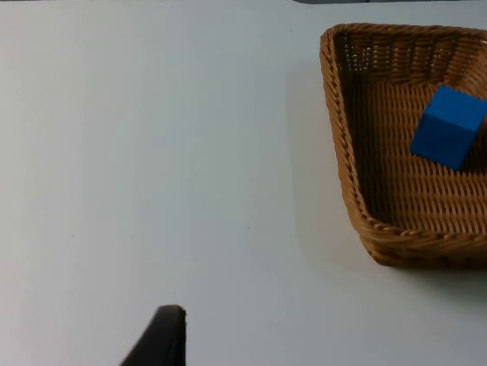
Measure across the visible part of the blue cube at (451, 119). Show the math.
Actual size ≈ 6.9 cm
Edges: (433, 160), (464, 93)
Apparent size = √((464 - 433)² + (160 - 93)²) = 74 px
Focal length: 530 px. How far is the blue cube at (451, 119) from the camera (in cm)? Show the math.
Distance from the camera = focal length × actual size / apparent size = 530 × 6.9 / 74 = 49.4 cm
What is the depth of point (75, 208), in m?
0.503
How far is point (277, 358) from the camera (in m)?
0.408
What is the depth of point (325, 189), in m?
0.524
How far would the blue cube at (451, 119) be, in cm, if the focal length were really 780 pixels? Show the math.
Distance from the camera = focal length × actual size / apparent size = 780 × 6.9 / 74 = 72.7 cm
